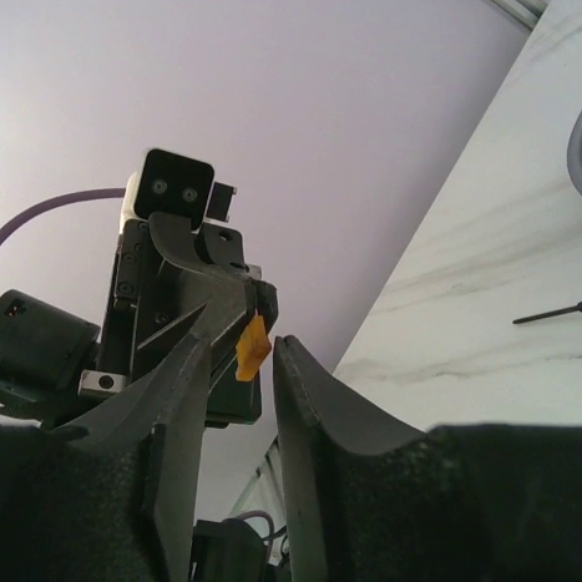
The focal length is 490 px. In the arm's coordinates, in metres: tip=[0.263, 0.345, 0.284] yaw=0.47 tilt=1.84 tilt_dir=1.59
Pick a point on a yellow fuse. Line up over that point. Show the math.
Yellow fuse: pixel (253, 345)
Going straight down, the gripper lands at: (242, 351)
Offset right in the image ≈ 0.006 m
Offset up in the image ≈ -0.005 m
Image right, in the arm's axes = (cos(yaw), sin(yaw)) = (cos(0.47), sin(0.47)) = (0.892, 0.453)
Image up, in the arm's axes = (-sin(yaw), cos(yaw)) = (-0.453, 0.892)
Move = offset right · image right + offset up · image up = 0.006 · (0.892, 0.453) + (-0.005) · (-0.453, 0.892) = (0.008, -0.002) m
New position = tip + move = (0.263, 0.345) + (0.008, -0.002) = (0.271, 0.343) m
Distance to move = √(0.008² + (-0.002)²) = 0.008 m
Already lined up (within 0.02 m)? 0.008 < 0.02, so yes
